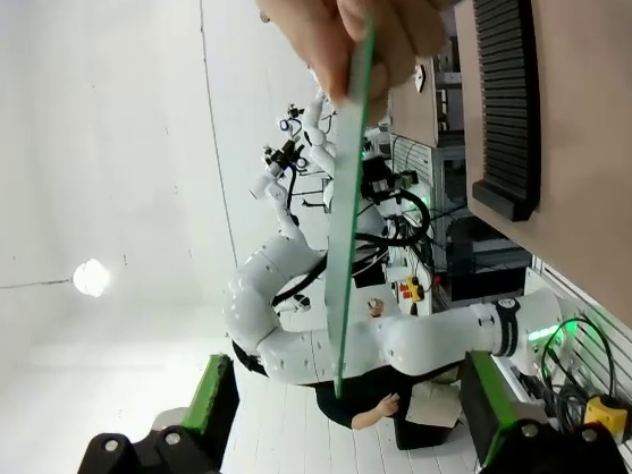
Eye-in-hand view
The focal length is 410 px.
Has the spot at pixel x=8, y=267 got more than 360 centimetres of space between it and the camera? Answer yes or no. yes
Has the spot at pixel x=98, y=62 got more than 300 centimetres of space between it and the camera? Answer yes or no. yes
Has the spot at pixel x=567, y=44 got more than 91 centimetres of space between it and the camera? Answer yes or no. no
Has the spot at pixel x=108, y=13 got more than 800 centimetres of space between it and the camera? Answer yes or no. no
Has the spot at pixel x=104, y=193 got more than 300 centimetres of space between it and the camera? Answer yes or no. yes
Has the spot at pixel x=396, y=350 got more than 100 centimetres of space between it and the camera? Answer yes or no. no
